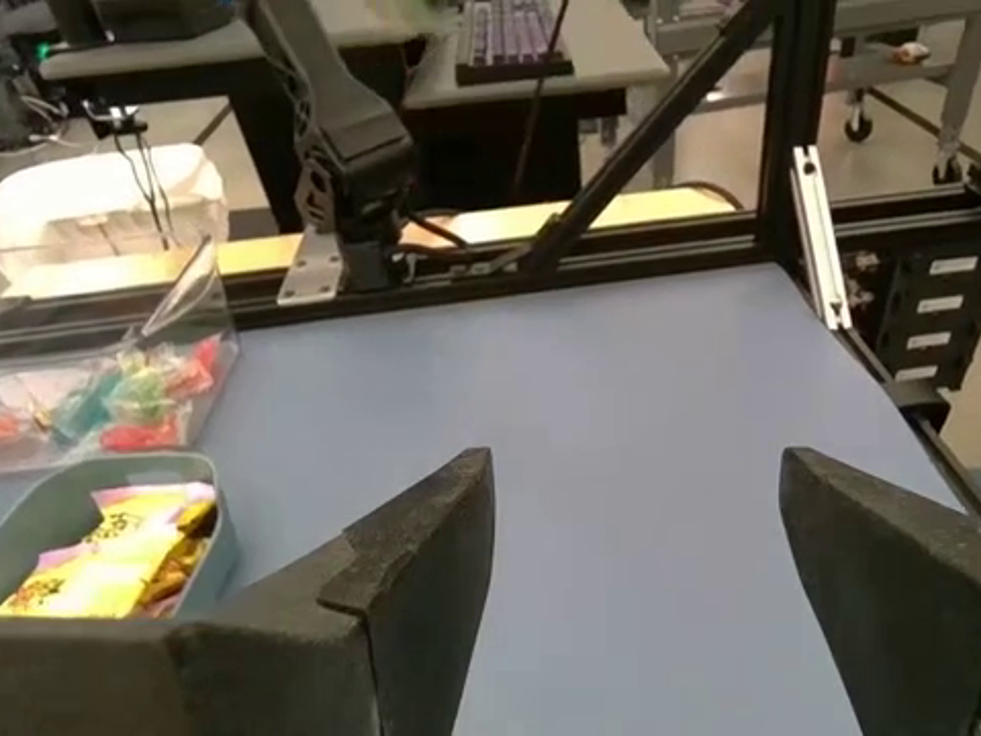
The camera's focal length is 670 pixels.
**Question:** How far the fingers are from the teal container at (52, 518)? Tell me briefly.
**Answer:** 39.4 centimetres in a straight line.

